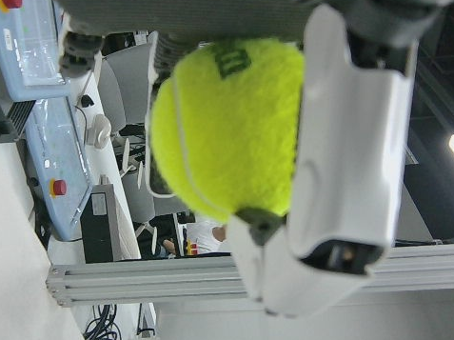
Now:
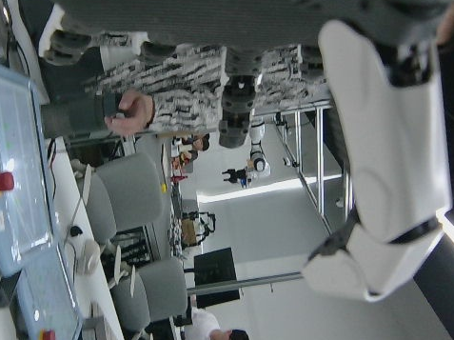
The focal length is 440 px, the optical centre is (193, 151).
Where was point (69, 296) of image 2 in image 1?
[79, 159]
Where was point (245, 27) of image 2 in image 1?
on the gripper
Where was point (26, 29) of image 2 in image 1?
out of view
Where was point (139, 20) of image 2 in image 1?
on the gripper
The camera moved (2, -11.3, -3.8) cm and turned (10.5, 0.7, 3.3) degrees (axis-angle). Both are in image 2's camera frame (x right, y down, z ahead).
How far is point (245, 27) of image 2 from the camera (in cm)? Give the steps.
Same point in image 1: it moves with the camera, so can't triangulate
Estimated depth ≈ 9.6 cm
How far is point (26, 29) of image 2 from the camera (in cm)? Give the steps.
Same point in image 1: out of view, so can't triangulate
Estimated depth ≈ 111.6 cm
